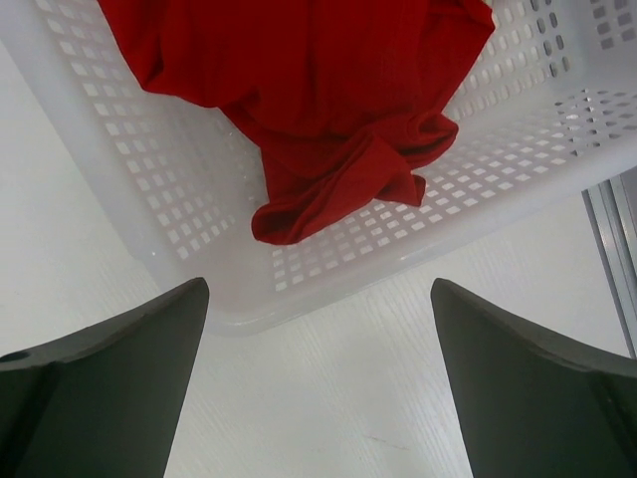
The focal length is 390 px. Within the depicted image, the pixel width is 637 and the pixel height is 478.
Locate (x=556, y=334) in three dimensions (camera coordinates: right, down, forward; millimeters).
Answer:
(55, 21, 89)

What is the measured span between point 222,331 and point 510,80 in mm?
265

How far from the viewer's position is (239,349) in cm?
32.4

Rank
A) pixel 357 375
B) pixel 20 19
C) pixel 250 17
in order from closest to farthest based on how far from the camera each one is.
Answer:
pixel 20 19 < pixel 250 17 < pixel 357 375

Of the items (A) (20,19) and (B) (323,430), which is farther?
(B) (323,430)

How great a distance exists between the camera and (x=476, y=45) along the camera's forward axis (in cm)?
25.3

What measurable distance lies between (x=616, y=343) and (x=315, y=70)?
1.112 feet

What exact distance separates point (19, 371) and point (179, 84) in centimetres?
20.4

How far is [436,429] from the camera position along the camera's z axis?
0.348 meters

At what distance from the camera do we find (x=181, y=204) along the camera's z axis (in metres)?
0.227

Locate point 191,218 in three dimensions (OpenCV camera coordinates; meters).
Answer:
(-0.076, -0.015, 0.231)

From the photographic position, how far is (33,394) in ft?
0.201

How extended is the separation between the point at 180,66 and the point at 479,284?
268mm

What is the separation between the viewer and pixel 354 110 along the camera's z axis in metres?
0.242

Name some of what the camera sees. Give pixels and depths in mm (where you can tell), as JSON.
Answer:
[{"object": "white mesh basket", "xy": [518, 159]}, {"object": "crumpled bright red t-shirt", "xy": [299, 90], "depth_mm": 232}]

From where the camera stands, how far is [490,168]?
236 mm

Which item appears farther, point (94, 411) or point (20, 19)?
point (20, 19)

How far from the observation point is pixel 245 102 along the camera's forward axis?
0.246m
